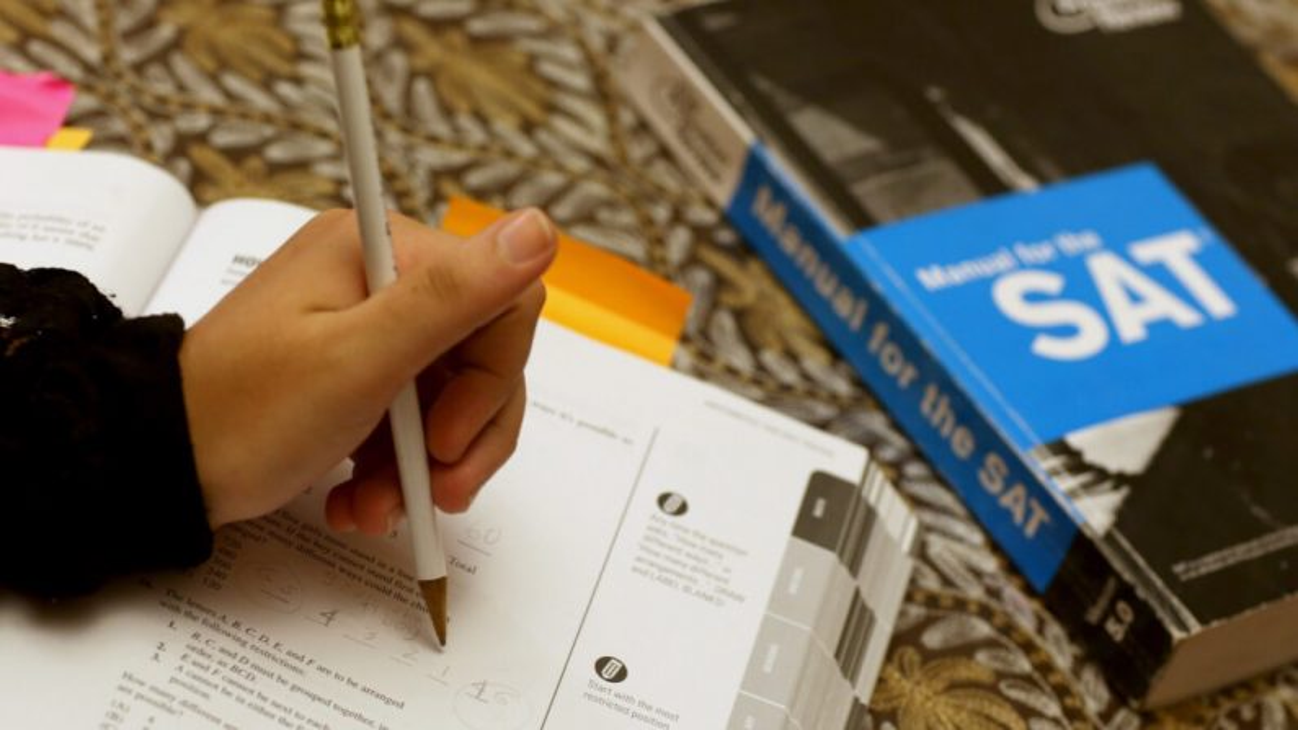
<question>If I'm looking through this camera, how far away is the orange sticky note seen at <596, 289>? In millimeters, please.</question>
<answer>520 mm.</answer>
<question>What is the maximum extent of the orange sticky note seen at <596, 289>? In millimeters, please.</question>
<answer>68 mm.</answer>
